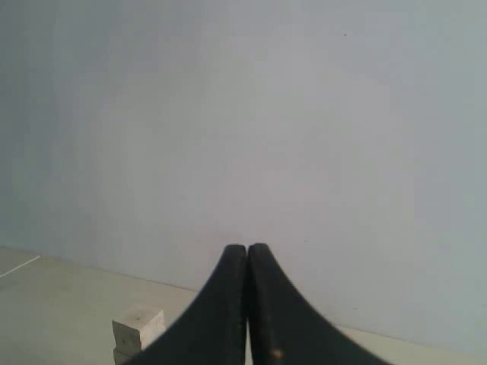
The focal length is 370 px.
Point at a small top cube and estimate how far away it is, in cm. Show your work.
Position in the image: (138, 328)
Endpoints: (116, 342), (162, 312)
Span in the image = √((162 − 116)² + (342 − 312)²) = 55 px
Real span ≈ 6.0 cm
Distance from the camera = focal length × real span ÷ span in the image = 370 × 6.0 ÷ 55 = 40.4 cm
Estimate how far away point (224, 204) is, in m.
0.732
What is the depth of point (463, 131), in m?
0.547
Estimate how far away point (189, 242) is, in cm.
79.3
